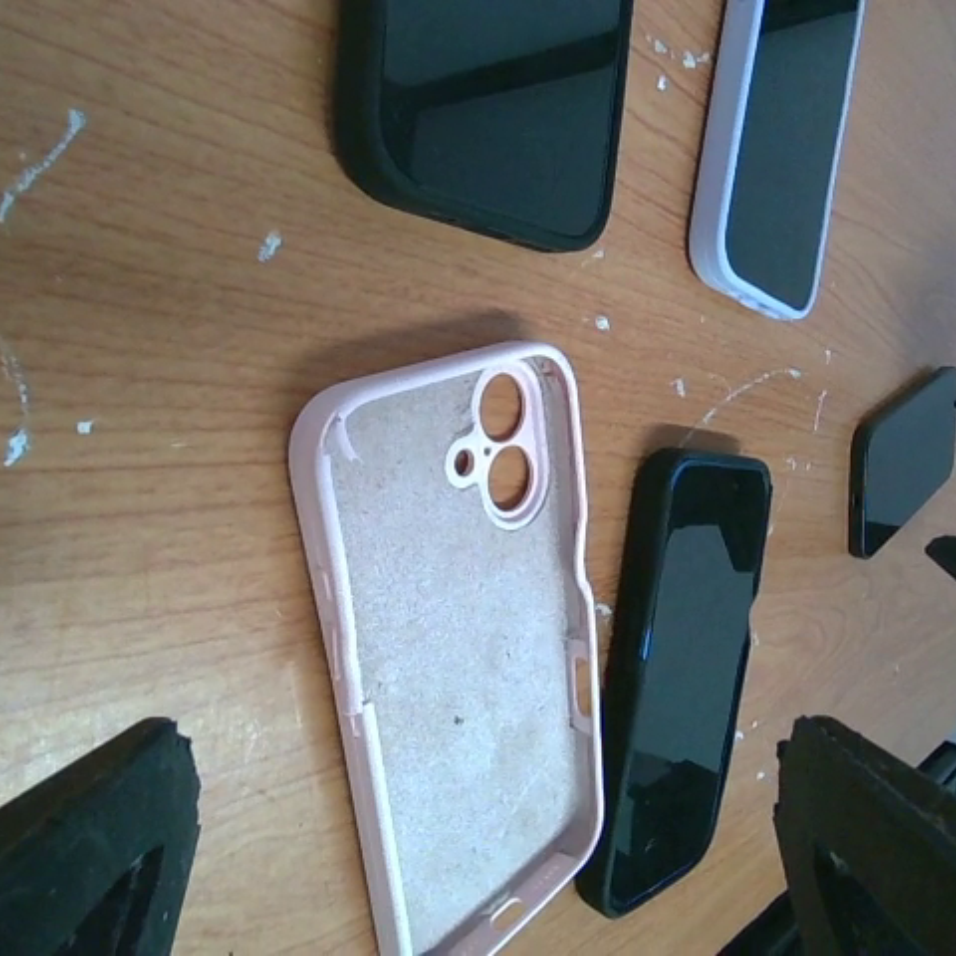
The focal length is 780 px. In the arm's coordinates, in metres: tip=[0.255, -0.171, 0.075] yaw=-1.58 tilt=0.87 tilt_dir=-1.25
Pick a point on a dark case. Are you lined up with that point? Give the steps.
Dark case: at (365, 158)
Going straight down, the gripper lands at: (206, 629)
Error right in the image ≈ 0.031 m
Error up in the image ≈ 0.083 m
Image right, in the arm's axes = (cos(yaw), sin(yaw)) = (cos(-1.58), sin(-1.58)) = (-0.009, -1.000)
Image up, in the arm's axes = (-sin(yaw), cos(yaw)) = (1.000, -0.009)
Move = error right × image right + error up × image up = 0.031 × (-0.009, -1.000) + 0.083 × (1.000, -0.009) = (0.083, -0.032) m
New position = tip + move = (0.255, -0.171) + (0.083, -0.032) = (0.338, -0.203) m
Distance to move = √(0.083² + (-0.032)²) = 0.089 m
Lined up (within 0.02 m)? 0.089 ≥ 0.02, so no
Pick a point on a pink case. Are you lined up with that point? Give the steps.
Pink case: at (453, 598)
Going straight down, the gripper lands at: (206, 629)
Error right in the image ≈ 0.060 m
Error up in the image ≈ -0.008 m (as if seen from straight overhead; perspective puts the point's pixel above the landing spot)
Image right, in the arm's axes = (cos(yaw), sin(yaw)) = (cos(-1.58), sin(-1.58)) = (-0.009, -1.000)
Image up, in the arm's axes = (-sin(yaw), cos(yaw)) = (1.000, -0.009)
Move = error right × image right + error up × image up = 0.060 × (-0.009, -1.000) + (-0.008) × (1.000, -0.009) = (-0.009, -0.060) m
New position = tip + move = (0.255, -0.171) + (-0.009, -0.060) = (0.246, -0.231) m
Distance to move = √((-0.009)² + (-0.060)²) = 0.061 m
Lined up (within 0.02 m)? 0.061 ≥ 0.02, so no
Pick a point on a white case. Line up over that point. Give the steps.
White case: at (735, 58)
Going straight down, the gripper lands at: (206, 629)
Error right in the image ≈ 0.170 m
Error up in the image ≈ 0.133 m
Image right, in the arm's axes = (cos(yaw), sin(yaw)) = (cos(-1.58), sin(-1.58)) = (-0.009, -1.000)
Image up, in the arm's axes = (-sin(yaw), cos(yaw)) = (1.000, -0.009)
Move = error right × image right + error up × image up = 0.170 × (-0.009, -1.000) + 0.133 × (1.000, -0.009) = (0.131, -0.171) m
New position = tip + move = (0.255, -0.171) + (0.131, -0.171) = (0.386, -0.342) m
Distance to move = √(0.131² + (-0.171)²) = 0.215 m
Already lined up (within 0.02 m)? 0.215 ≥ 0.02, so no
